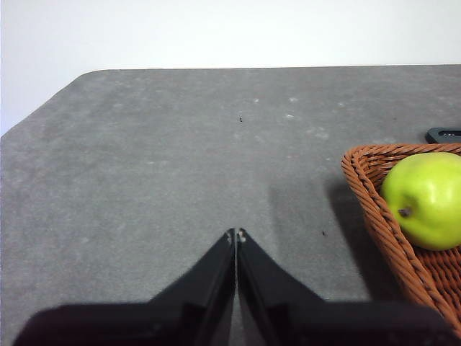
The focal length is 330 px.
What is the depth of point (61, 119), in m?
0.51
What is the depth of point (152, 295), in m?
0.25
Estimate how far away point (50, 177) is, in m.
0.38
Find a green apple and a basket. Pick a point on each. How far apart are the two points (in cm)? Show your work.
Green apple: at (421, 187), depth ~ 23.2 cm
Basket: at (428, 275), depth ~ 18.1 cm
Offset in the image plane ~ 5.3 cm
Depth offset = 23.2 - 18.1 = 5.1 cm
Straight-line distance = sqrt(offset in the image plane**2 + depth offset**2) = sqrt(5.3**2 + 5.1**2) = 7.4 cm
